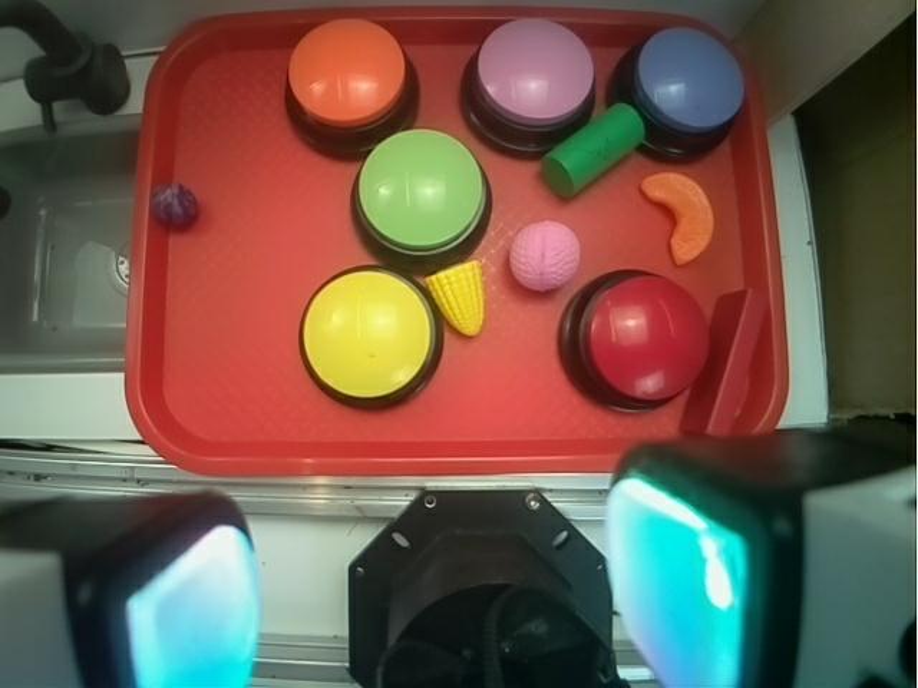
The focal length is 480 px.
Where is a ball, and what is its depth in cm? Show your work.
Position in the image: (172, 204)
Edges: (151, 206), (198, 206)
Size in the image = 198 − 151 = 47 px
Real size ≈ 2.7 cm
Depth = focal length × real size / size in the image = 480 × 2.7 / 47 = 27.6 cm
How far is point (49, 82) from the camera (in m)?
0.27
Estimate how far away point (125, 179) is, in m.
0.35
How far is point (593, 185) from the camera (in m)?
0.30
